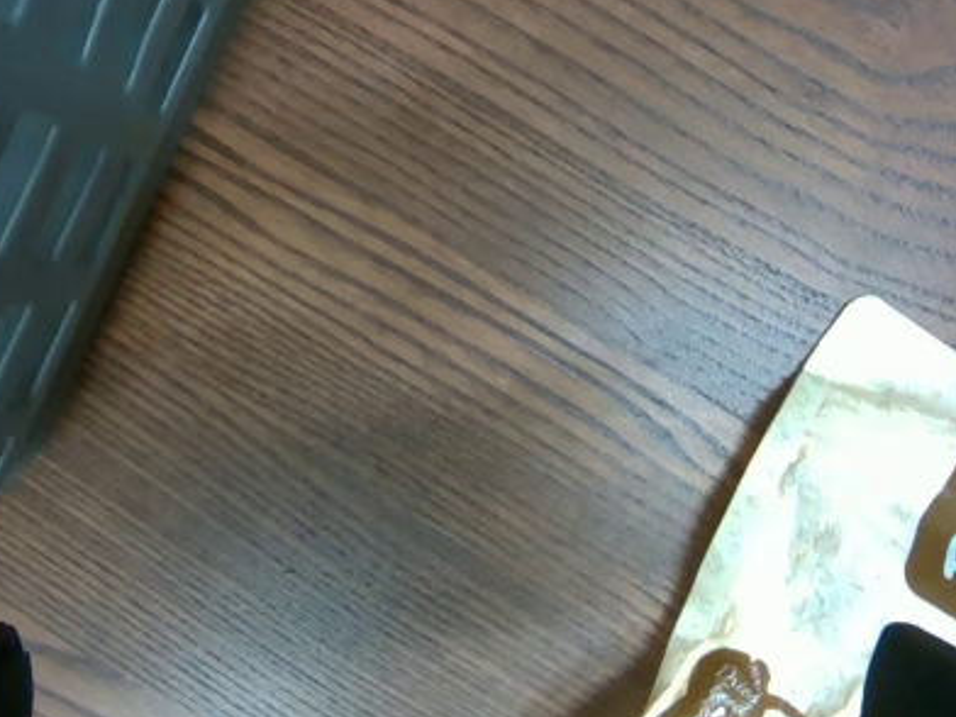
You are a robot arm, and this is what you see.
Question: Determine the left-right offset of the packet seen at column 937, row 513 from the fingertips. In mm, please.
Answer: 129 millimetres right.

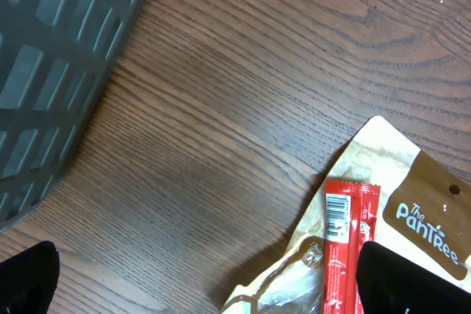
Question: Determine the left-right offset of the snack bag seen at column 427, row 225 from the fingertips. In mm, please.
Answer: 158 millimetres right.

